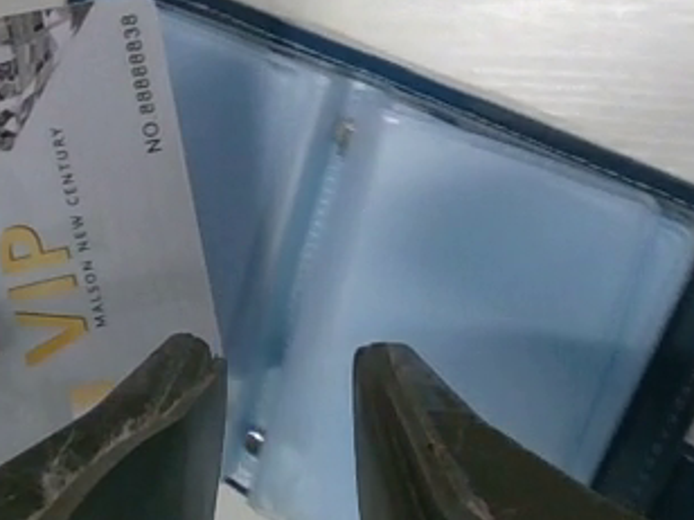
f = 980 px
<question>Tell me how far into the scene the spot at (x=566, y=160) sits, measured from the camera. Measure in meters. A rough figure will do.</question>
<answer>About 0.17 m.</answer>
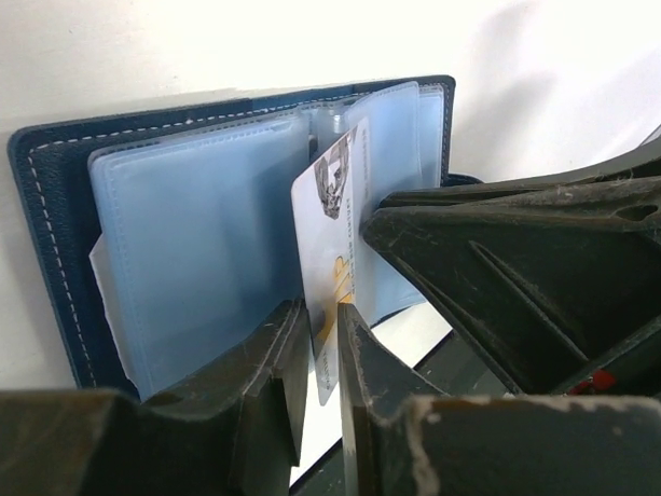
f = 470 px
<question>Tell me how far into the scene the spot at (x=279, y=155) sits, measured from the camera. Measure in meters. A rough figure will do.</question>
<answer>About 0.13 m.</answer>
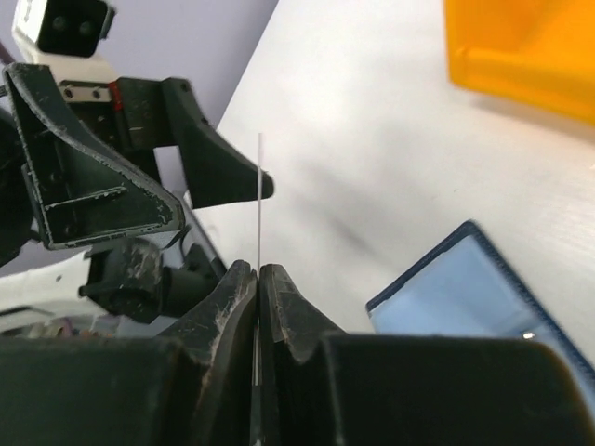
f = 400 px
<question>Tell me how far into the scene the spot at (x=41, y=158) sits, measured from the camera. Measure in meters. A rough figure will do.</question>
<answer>About 0.20 m.</answer>
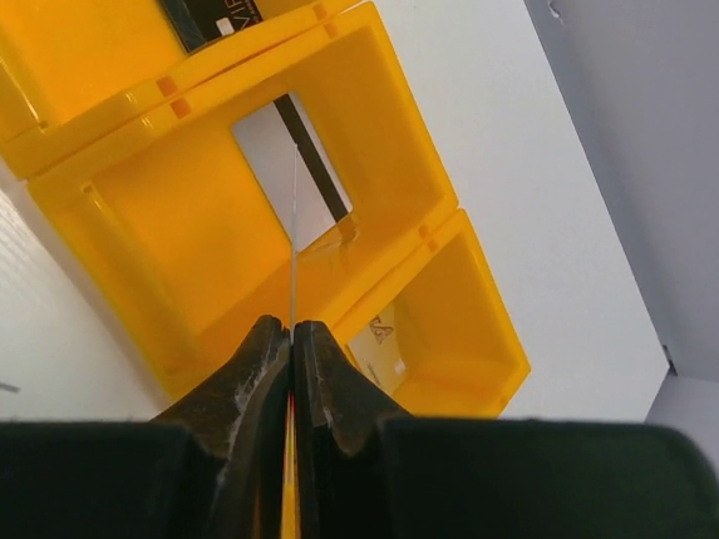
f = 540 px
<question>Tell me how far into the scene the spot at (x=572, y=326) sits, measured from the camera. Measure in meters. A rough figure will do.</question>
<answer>About 0.54 m.</answer>
